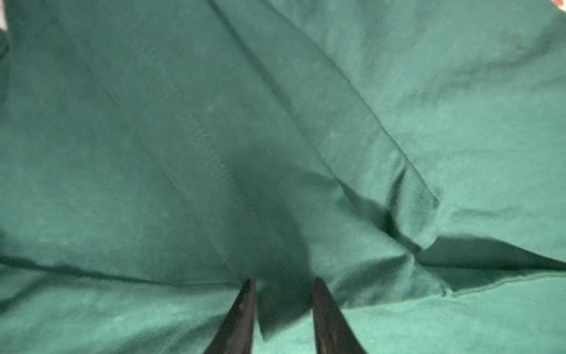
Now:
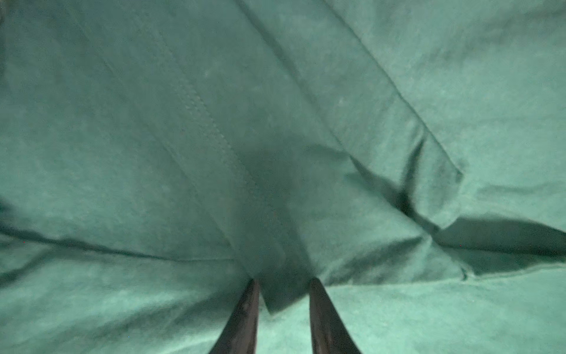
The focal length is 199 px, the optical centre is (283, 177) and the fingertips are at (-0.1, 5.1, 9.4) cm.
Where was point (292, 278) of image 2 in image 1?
[287, 300]
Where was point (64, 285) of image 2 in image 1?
[57, 313]
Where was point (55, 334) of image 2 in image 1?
out of view
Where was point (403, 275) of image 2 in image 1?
[394, 294]
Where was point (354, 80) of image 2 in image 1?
[344, 115]
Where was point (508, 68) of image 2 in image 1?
[475, 109]
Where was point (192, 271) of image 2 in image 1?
[188, 295]
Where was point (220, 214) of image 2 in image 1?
[219, 238]
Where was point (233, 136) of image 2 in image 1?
[233, 166]
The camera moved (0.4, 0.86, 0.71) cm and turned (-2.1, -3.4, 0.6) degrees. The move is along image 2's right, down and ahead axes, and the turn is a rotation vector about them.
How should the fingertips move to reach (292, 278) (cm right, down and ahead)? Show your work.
Same point in image 1: (287, 300)
Lens distortion: small, but non-square pixels can throw off triangulation
Depth by eye ≈ 9.6 cm
Right of the camera ≈ 0.4 cm
Down from the camera ≈ 4.6 cm
From the fingertips = (right, down, depth) - fingertips = (0.4, 4.6, 9.6) - (-0.1, 5.1, 9.4) = (0.5, -0.5, 0.2) cm
Between the fingers? yes
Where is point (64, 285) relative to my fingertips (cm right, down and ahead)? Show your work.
Same point in image 1: (57, 313)
Lens distortion: small
Without the rotation = (57, 313) rotated by (2.1, 3.4, -0.6) degrees = (88, 297)
Parallax in x = 88 - 64 = 24 px
Pixels from centre = 88 - 283 = -195 px
Depth = (focal length * move right - pixels from centre * move ahead) / parallax = (199 * 0.4 - (-195) * 0.71) / 24 = (79.6 - (-138.45)) / 24 = 218.05 / 24 = 9.1 cm
Right of the camera ≈ -10.0 cm
Down from the camera ≈ 4.6 cm
From the fingertips = (right, down, depth) - fingertips = (-10.0, 4.6, 9.1) - (-0.1, 5.1, 9.4) = (-9.9, -0.5, -0.3) cm
Between the fingers? no
